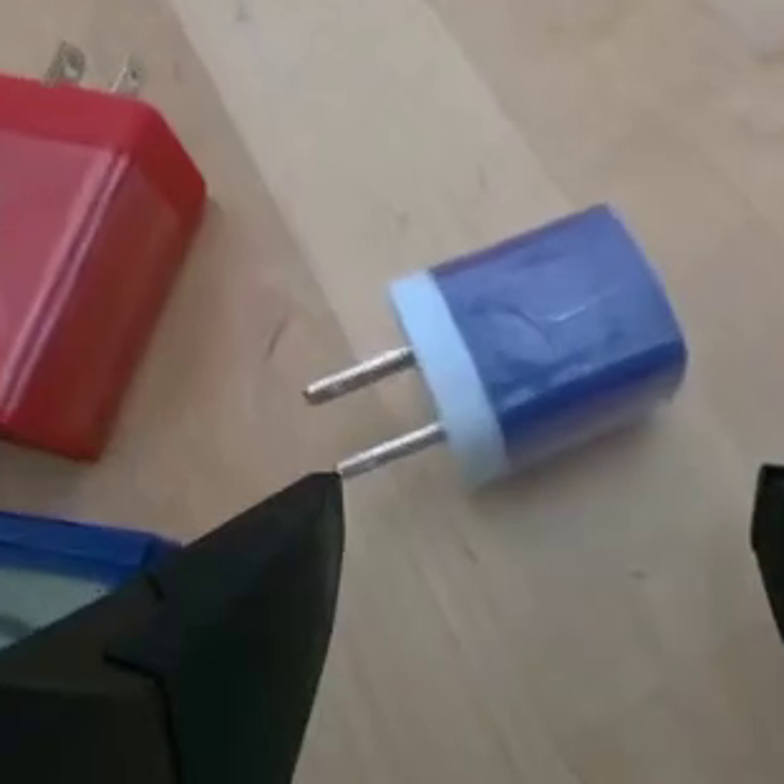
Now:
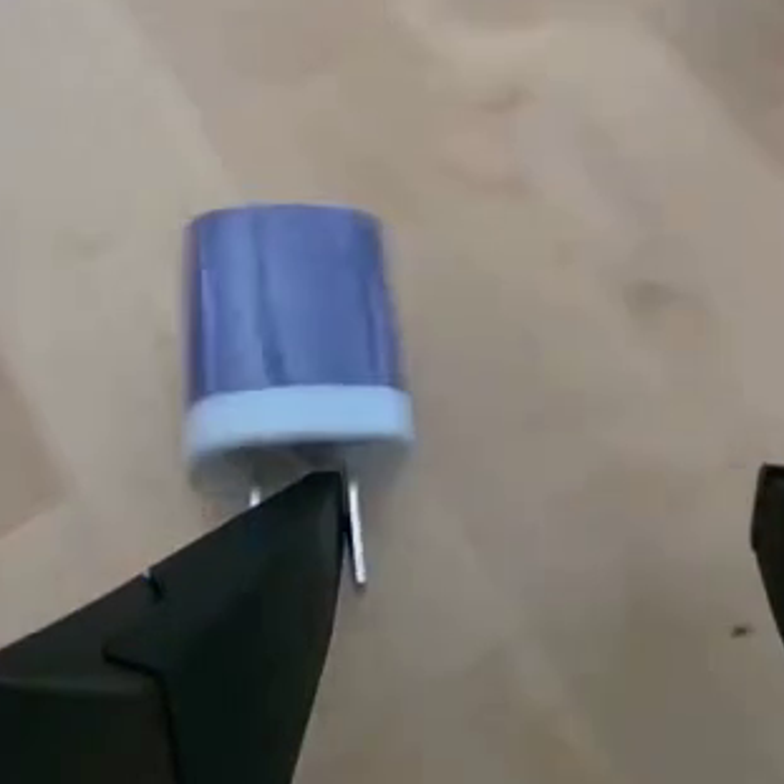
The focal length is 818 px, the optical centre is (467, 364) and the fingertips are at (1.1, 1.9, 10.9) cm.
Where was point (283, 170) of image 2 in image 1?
[574, 136]
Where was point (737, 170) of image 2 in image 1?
out of view
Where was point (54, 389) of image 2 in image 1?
[380, 341]
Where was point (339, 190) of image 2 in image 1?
[623, 151]
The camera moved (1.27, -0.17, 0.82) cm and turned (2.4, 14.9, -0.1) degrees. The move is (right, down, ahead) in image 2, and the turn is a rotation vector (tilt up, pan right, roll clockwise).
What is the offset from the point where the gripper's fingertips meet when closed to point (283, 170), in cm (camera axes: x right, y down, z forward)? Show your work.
In image 1: (574, 136)
Lens distortion: small
Corrected for the turn = (574, 136) rotated by (-2.4, -14.9, 0.1) degrees = (360, 173)
Disparity in x = 360 - 283 = 77 px
Pixels from centre = 360 - 467 = -107 px
Depth = (focal length × move right - pixels from centre × move ahead) / disparity = (818 × 1.27 - (-107) × 0.82) / 77 = (1038.86 - (-87.74)) / 77 = 1126.6 / 77 = 14.6 cm
Right of the camera = (x - centre x) × depth / focal length = (283 - 467) × 14.6 / 818 = -3.3 cm
Down from the camera = (y - centre y) × depth / focal length = (170 - 364) × 14.6 / 818 = -3.5 cm
Offset = (right, down, depth) - fingertips = (-3.3, -3.5, 14.6) - (1.1, 1.9, 10.9) = (-4.4, -5.4, 3.7) cm
Is that point where the fingertips would close? no
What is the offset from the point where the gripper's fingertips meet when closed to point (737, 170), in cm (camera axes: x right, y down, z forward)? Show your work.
In image 1: out of view, so can't triangulate
Estimated depth ≈ 16.3 cm
Right of the camera = (x - centre x) × depth / focal length = (737 - 467) × 16.3 / 818 = 5.4 cm
Down from the camera = (y - centre y) × depth / focal length = (170 - 364) × 16.3 / 818 = -3.9 cm
Offset = (right, down, depth) - fingertips = (5.4, -3.9, 16.3) - (1.1, 1.9, 10.9) = (4.3, -5.8, 5.4) cm
Is that point where the fingertips would close? no
